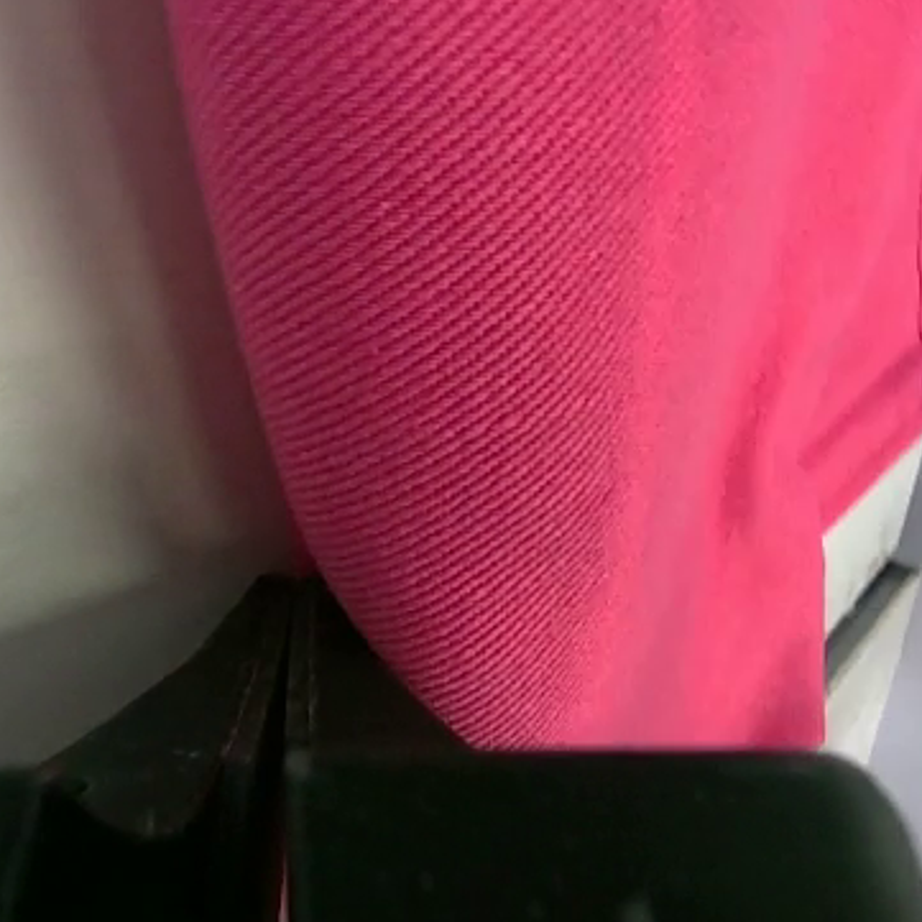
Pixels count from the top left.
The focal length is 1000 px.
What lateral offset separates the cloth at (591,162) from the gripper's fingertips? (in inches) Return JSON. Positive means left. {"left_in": -1.2}
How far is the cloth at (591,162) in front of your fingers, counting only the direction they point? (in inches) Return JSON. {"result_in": 0.2}
